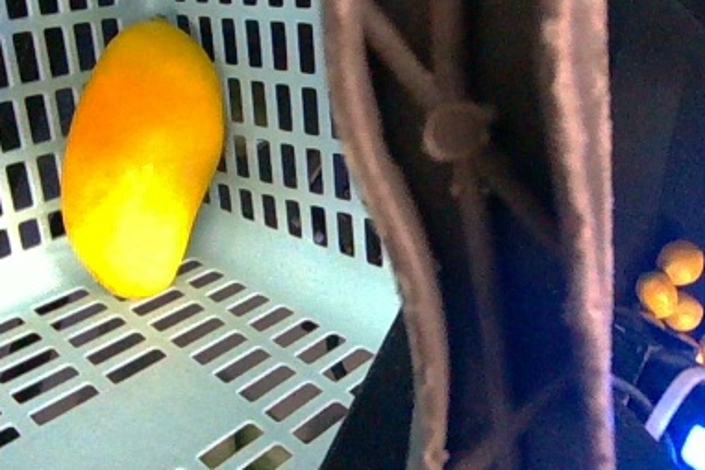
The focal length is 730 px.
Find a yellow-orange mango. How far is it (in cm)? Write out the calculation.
Pixel: (145, 154)
Endpoints: (95, 279), (184, 33)
Apparent size = √((184 - 95)² + (279 - 33)²) = 262 px
True size ≈ 10.8 cm
Depth = focal length · true size / apparent size = 730 · 10.8 / 262 = 30.1 cm
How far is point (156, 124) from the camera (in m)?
0.29
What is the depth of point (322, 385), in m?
0.27
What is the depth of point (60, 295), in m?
0.32
